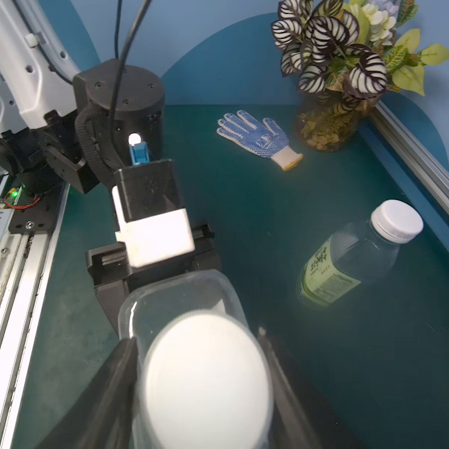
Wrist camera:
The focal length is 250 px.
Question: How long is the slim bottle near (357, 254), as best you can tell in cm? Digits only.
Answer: 17.4

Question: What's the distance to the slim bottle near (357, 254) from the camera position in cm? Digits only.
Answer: 29.1

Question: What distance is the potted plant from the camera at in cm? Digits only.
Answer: 42.2

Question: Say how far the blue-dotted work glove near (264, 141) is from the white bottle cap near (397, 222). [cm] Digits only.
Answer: 41.9

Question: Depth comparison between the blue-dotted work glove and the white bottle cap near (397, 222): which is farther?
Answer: blue-dotted work glove

